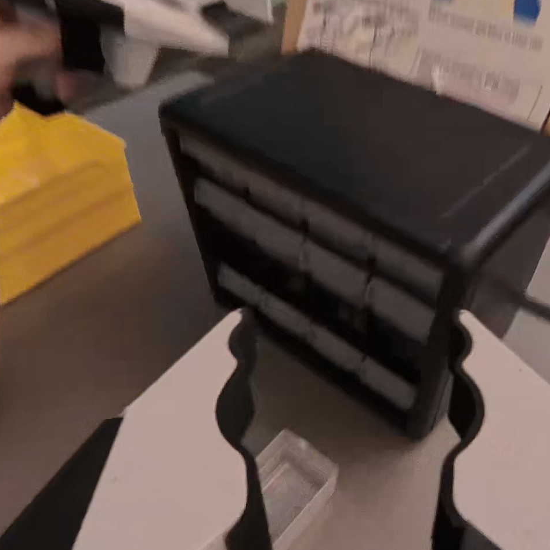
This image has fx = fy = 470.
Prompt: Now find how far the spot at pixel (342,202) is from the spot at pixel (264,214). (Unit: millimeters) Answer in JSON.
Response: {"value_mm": 98}

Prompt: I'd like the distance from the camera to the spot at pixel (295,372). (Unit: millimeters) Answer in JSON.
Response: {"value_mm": 444}

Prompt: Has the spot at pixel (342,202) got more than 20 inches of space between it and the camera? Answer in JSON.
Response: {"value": false}

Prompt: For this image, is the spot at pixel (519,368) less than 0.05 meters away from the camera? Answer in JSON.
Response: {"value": false}

